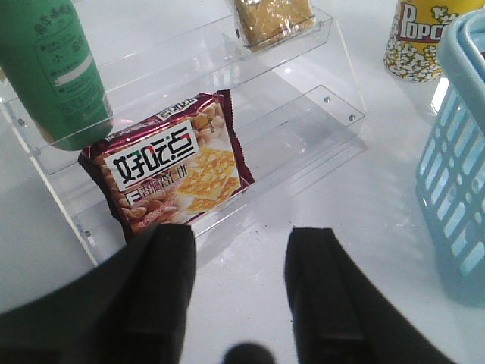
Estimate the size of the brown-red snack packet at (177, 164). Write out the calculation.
Real span ≈ 13.6 cm
Endpoints: (106, 199), (236, 137)
Span in pixels = sqrt((236 - 106)^2 + (199 - 137)^2) = 144 px
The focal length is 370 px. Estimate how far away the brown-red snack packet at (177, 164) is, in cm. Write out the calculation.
Distance from the camera = focal length * real span / span in pixels = 370 * 13.6 / 144 = 34.9 cm
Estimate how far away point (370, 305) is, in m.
0.08
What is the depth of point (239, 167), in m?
0.40
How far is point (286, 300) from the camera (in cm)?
35.2
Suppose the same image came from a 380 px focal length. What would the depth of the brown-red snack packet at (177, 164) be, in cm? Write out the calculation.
Distance from the camera = focal length * real span / span in pixels = 380 * 13.6 / 144 = 35.9 cm
